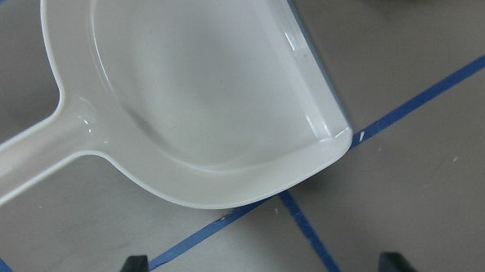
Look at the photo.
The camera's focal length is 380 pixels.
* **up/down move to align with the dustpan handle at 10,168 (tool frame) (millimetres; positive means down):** -21
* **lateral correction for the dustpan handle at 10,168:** left
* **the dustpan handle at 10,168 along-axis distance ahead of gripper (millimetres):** 76
